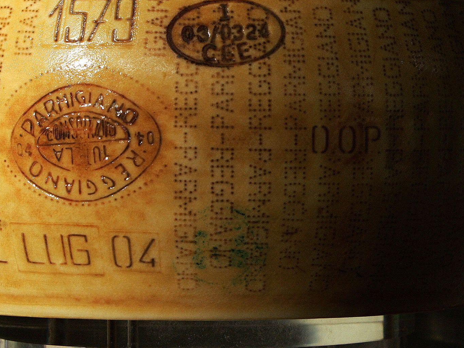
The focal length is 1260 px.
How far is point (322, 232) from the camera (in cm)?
84.4
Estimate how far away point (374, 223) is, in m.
0.855
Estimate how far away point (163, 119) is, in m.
0.835
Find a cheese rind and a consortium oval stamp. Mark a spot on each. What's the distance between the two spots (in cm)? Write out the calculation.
Cheese rind: at (203, 142), depth ≈ 83.1 cm
Consortium oval stamp: at (85, 142), depth ≈ 84.7 cm
Gap in the image plane ≈ 8.0 cm
Depth gap = 84.7 - 83.1 = 1.6 cm
Distance = sqrt(gap in the image plane^2 + depth gap^2) = sqrt(8.0^2 + 1.6^2) = 8.2 cm
